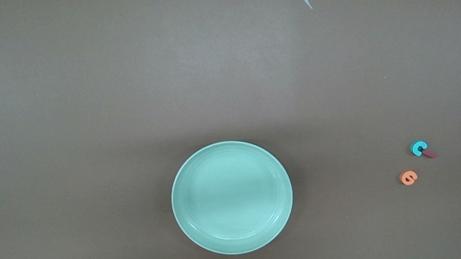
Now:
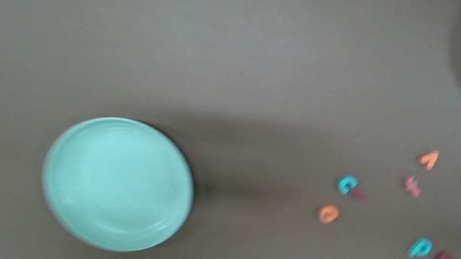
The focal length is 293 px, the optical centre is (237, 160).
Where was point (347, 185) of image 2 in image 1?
[419, 149]
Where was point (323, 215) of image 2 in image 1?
[404, 180]
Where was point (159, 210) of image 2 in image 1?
[265, 211]
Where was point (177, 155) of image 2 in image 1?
[272, 160]
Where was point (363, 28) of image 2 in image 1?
[400, 14]
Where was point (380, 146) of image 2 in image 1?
[439, 107]
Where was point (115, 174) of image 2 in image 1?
[223, 190]
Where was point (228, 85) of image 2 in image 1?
[300, 92]
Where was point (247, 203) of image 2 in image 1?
[336, 186]
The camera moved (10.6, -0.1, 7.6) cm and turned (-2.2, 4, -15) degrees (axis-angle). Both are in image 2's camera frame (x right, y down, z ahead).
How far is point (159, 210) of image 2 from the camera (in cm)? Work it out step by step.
Same point in image 1: (265, 211)
Lens distortion: small
With the camera's turn undone = (265, 211) rotated by (2.2, -4, 15) degrees = (232, 202)
Shift in x = 232 - 159 = 73 px
Pixels from centre = 232 - 237 = -5 px
Depth = (focal length · move right - pixels from centre · move ahead) / shift = (293 · 10.6 - (-5) · 7.6) / 73 = (3105.8 - (-38)) / 73 = 3143.8 / 73 = 43.1 cm
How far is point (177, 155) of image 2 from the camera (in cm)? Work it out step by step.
Same point in image 1: (272, 160)
Lens distortion: small
With the camera's turn undone = (272, 160) rotated by (2.2, -4, 15) degrees = (252, 155)
Shift in x = 252 - 177 = 75 px
Pixels from centre = 252 - 237 = 15 px
Depth = (focal length · move right - pixels from centre · move ahead) / shift = (293 · 10.6 - 15 · 7.6) / 75 = (3105.8 - 114) / 75 = 2991.8 / 75 = 39.9 cm
